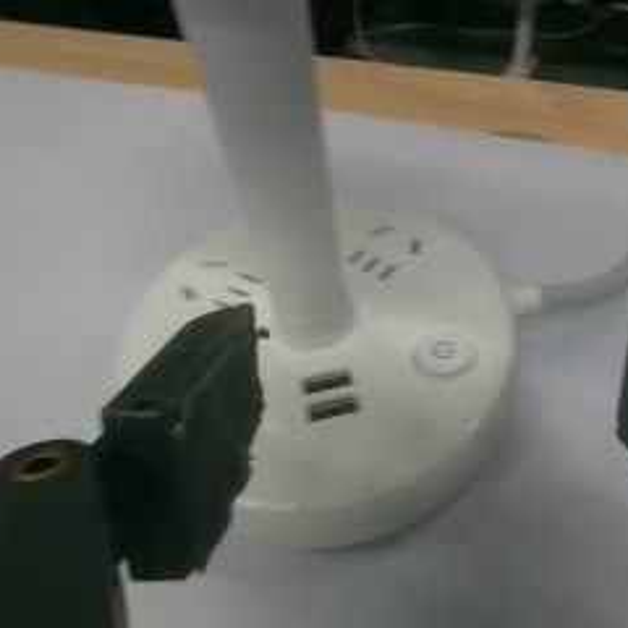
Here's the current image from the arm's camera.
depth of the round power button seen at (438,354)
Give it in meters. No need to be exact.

0.16 meters

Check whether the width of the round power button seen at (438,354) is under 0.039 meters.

yes

